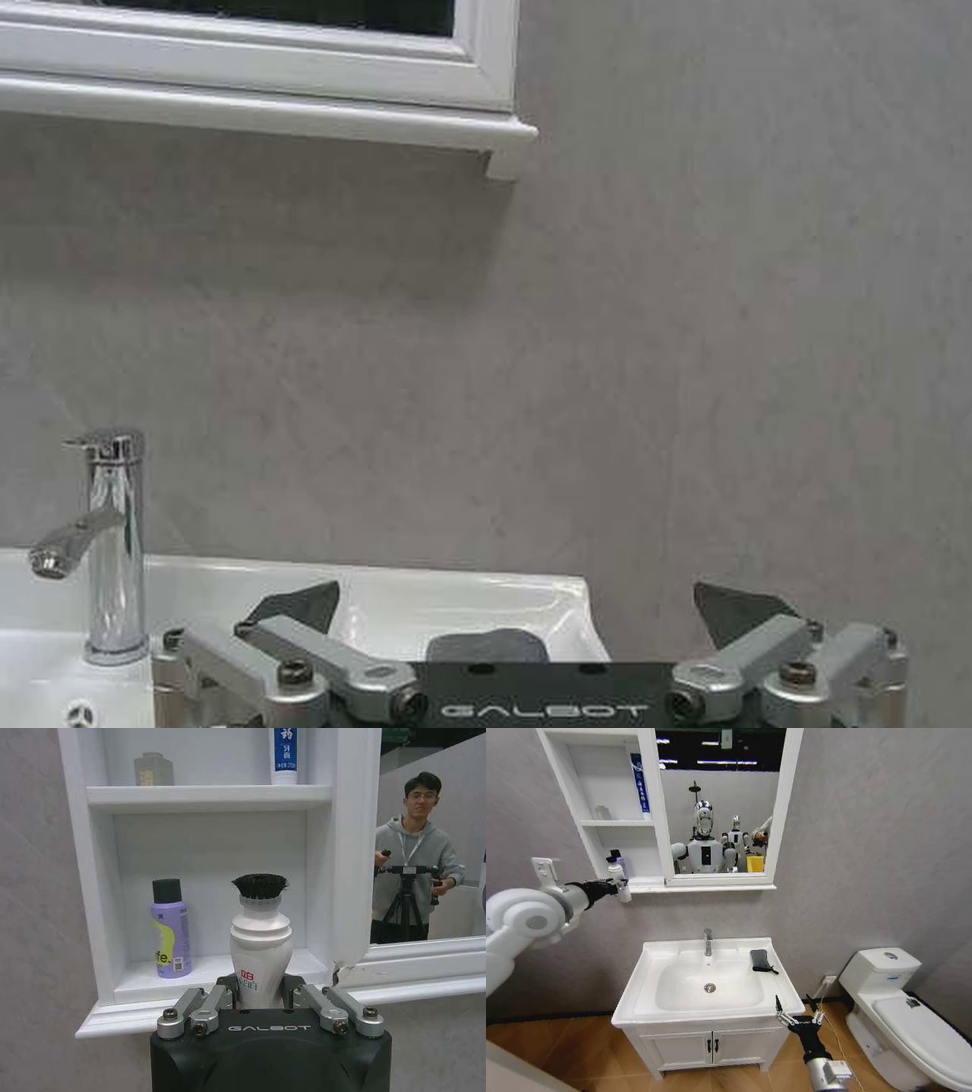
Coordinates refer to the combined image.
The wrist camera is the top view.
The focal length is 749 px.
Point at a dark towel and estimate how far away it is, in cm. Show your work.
Pixel: (488, 642)
Edge pixels: (428, 645), (543, 645)
Apparent span = 543 - 428 = 115 px
Physical span: about 9.4 cm
Depth = focal length * physical span / apparent span = 749 * 9.4 / 115 = 61.2 cm
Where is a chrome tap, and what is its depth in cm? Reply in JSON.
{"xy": [113, 545], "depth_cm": 59.7}
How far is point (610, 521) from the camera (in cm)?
71.2
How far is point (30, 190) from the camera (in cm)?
65.3
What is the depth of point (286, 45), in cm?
55.1
